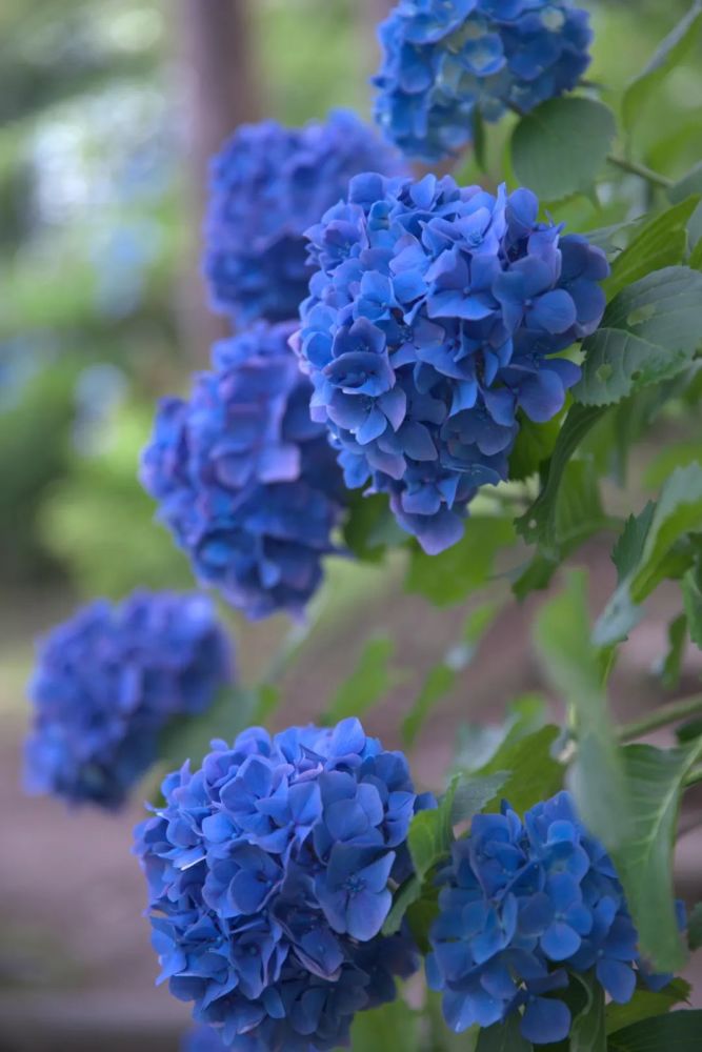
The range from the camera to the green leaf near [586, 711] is 78.4cm.
